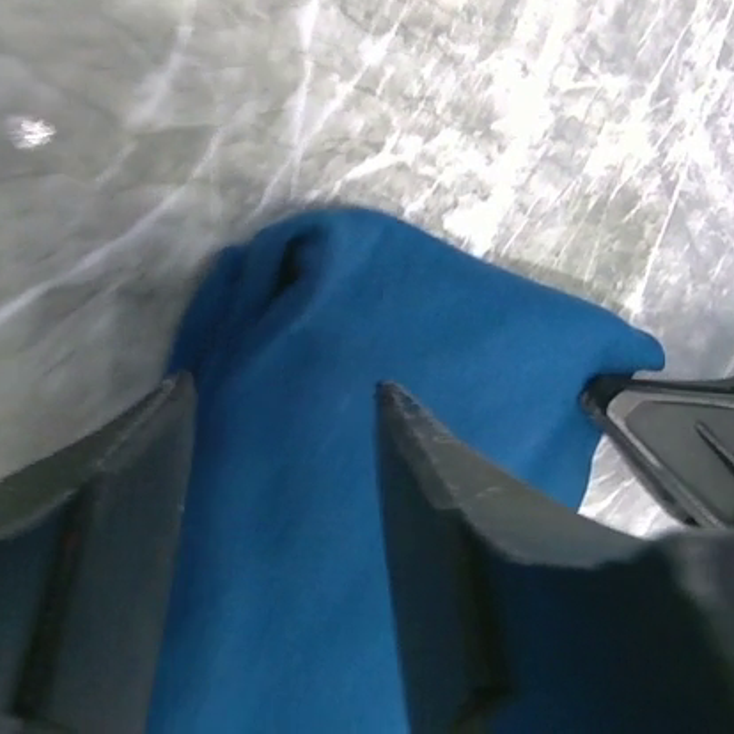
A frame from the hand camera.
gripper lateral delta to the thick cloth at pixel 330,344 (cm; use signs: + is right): +1.1
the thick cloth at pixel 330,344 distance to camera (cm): 19.9
